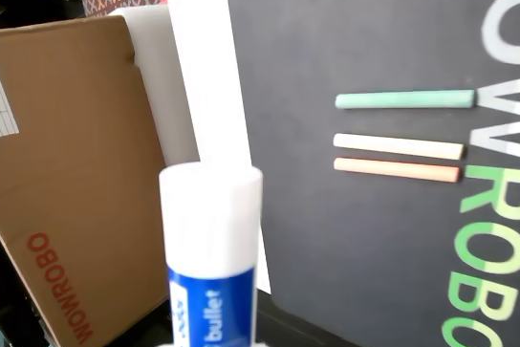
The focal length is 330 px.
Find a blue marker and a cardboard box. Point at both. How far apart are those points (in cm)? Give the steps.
Blue marker: at (211, 308), depth ≈ 8.1 cm
Cardboard box: at (39, 109), depth ≈ 34.0 cm
Offset across the image ≈ 22.5 cm
Depth offset = 34.0 - 8.1 = 25.9 cm
Straight-line distance = √(offset across the image² + depth offset²) = √(22.5² + 25.9²) = 34.3 cm
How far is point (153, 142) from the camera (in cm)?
45.2
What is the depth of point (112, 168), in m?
0.413
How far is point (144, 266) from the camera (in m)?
0.484
